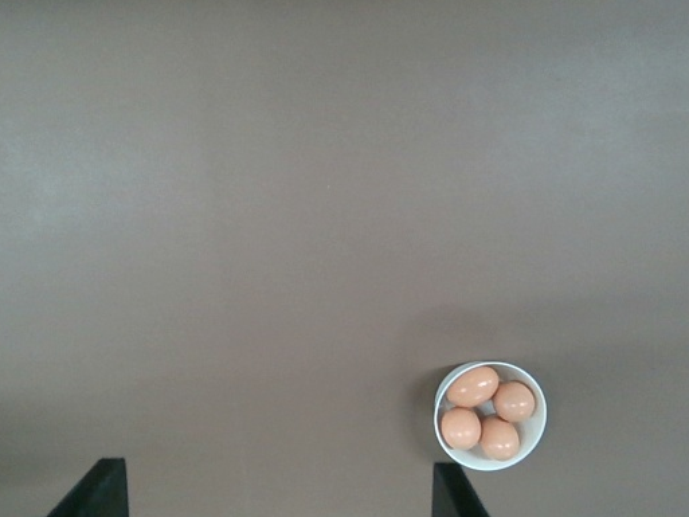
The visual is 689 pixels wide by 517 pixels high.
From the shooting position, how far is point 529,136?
56.4 centimetres

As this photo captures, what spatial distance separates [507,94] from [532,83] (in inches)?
1.14

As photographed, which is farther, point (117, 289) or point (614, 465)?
point (614, 465)

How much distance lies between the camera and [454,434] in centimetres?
52.8

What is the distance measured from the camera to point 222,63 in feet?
1.763

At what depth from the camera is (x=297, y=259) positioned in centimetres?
55.7

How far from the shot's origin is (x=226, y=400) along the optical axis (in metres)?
0.562

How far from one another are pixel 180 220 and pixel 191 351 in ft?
0.464

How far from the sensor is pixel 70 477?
21.90 inches

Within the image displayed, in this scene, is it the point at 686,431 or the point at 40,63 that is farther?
the point at 686,431

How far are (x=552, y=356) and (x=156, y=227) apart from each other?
455 millimetres

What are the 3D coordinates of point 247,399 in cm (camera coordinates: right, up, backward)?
(-10.7, -15.6, -56.4)

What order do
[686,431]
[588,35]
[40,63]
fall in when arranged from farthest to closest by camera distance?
[686,431]
[588,35]
[40,63]

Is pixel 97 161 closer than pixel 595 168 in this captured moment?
Yes

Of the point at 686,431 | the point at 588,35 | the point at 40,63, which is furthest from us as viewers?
the point at 686,431

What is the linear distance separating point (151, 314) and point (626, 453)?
1.832ft

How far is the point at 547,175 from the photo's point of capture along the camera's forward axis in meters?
0.568

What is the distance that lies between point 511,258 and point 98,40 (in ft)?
1.599

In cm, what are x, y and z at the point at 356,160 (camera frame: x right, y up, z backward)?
(1.2, 10.3, -55.4)

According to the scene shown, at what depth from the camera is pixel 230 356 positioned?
559 mm

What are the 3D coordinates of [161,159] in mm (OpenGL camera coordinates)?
(-191, 104, -540)

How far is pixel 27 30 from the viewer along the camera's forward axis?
522 millimetres

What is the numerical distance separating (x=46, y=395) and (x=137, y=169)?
269 millimetres
